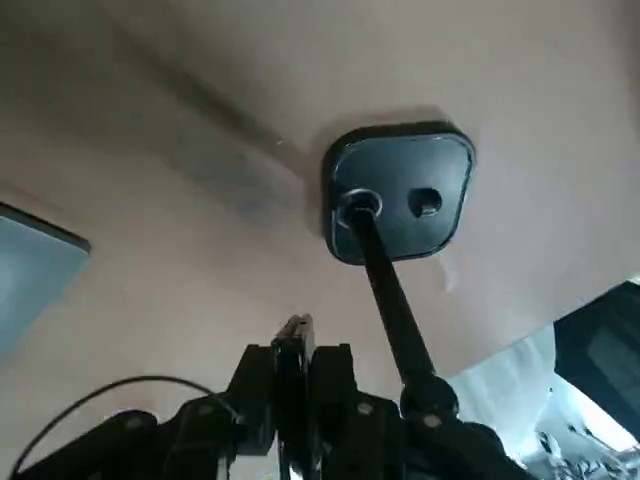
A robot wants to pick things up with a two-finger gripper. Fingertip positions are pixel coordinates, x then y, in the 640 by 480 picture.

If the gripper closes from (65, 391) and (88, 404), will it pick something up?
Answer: Yes

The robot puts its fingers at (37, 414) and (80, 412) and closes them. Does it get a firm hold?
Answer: Yes

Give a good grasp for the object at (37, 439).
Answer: [[72, 389], [94, 400]]

